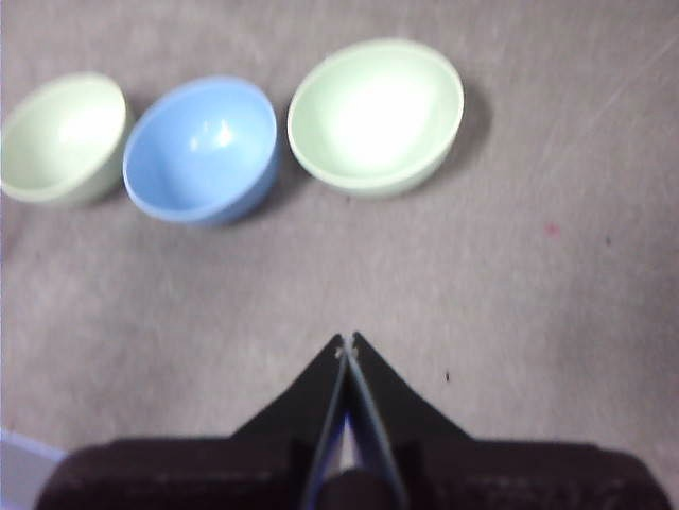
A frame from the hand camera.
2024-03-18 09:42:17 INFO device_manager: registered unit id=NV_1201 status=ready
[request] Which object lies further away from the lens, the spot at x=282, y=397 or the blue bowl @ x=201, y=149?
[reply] The blue bowl @ x=201, y=149
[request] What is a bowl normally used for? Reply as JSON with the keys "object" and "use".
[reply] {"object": "bowl", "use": "holding food"}
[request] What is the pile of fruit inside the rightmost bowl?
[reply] There is no fruit in the rightmost bowl; it is empty.
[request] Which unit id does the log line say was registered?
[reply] NV_1201
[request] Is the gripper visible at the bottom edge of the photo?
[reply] Yes, it is.
